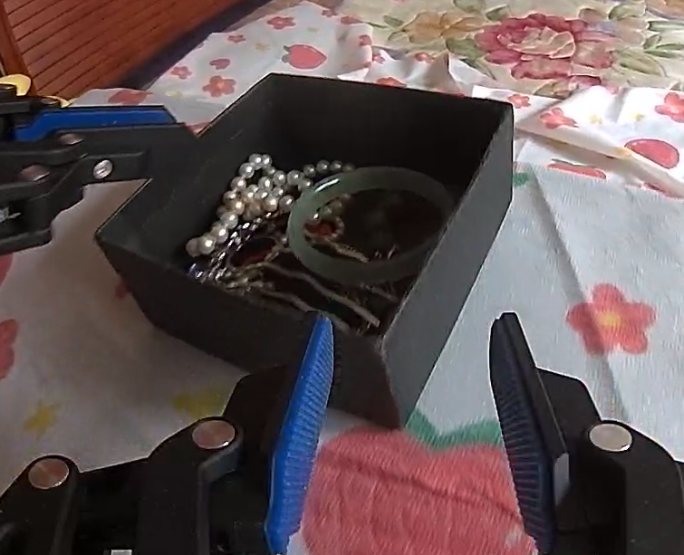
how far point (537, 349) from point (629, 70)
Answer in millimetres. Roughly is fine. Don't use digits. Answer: eight hundred twenty-five millimetres
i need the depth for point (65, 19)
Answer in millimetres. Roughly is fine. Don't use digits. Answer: eight hundred thirty-seven millimetres
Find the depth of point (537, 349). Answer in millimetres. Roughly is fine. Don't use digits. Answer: one hundred ninety-nine millimetres
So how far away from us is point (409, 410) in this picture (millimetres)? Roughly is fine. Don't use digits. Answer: one hundred eighty-seven millimetres
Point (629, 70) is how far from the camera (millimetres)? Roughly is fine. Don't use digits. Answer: eight hundred eight millimetres
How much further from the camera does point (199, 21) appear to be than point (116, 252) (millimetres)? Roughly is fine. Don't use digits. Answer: nine hundred seventeen millimetres
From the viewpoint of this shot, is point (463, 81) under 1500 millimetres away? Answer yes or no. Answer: yes
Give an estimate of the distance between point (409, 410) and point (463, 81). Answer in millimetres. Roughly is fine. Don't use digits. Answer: seven hundred forty-eight millimetres
